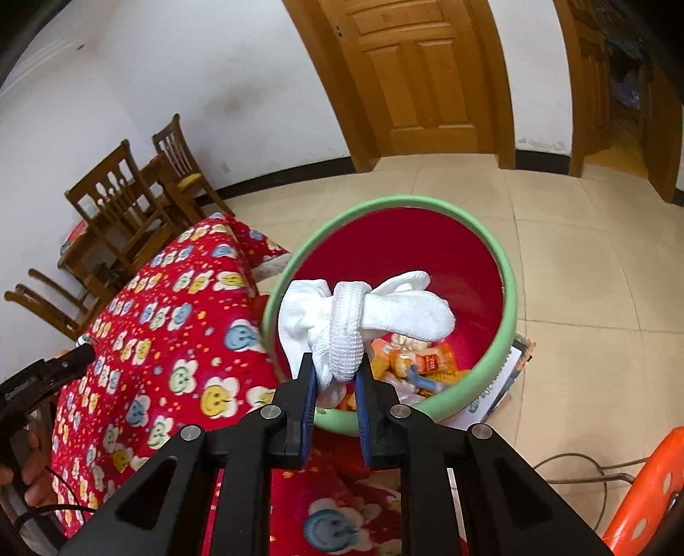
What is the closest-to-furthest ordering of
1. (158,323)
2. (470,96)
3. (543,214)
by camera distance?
(158,323), (543,214), (470,96)

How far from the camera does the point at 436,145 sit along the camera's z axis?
1376 mm

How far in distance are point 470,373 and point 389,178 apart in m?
1.461

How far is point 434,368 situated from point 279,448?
0.346m

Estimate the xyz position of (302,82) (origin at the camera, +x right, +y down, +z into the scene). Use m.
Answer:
(-0.196, -1.203, 1.150)

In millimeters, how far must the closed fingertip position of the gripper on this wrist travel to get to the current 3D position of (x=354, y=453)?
124

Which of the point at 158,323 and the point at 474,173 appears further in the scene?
the point at 474,173

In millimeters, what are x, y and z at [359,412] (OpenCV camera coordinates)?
(8, 41, 85)

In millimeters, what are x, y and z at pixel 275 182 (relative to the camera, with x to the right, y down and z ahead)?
(-464, -843, 1861)

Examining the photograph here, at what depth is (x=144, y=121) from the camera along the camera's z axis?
1.600 m

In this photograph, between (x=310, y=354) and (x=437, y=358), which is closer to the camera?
(x=310, y=354)

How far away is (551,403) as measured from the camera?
0.469m

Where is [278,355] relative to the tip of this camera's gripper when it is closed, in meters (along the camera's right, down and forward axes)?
(-0.056, 0.022, 0.111)

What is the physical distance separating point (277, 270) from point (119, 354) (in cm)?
35.4

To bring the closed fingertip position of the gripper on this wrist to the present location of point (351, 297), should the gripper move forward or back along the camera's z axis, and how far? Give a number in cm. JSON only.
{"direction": "back", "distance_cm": 2.4}

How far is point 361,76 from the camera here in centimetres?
117.5

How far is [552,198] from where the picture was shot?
87.9cm

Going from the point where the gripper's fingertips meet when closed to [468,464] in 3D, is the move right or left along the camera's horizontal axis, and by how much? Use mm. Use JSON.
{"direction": "right", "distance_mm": 36}

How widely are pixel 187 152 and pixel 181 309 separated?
5.586ft

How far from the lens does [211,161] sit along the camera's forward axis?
1.871m

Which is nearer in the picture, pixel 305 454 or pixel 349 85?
pixel 305 454

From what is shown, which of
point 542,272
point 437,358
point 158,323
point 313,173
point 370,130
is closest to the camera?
point 158,323

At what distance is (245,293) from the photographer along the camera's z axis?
10.13 inches

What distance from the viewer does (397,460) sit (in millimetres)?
64

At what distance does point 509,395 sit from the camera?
537 mm

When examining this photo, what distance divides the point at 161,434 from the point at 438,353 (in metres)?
0.367

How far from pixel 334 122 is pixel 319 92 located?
21.7 centimetres
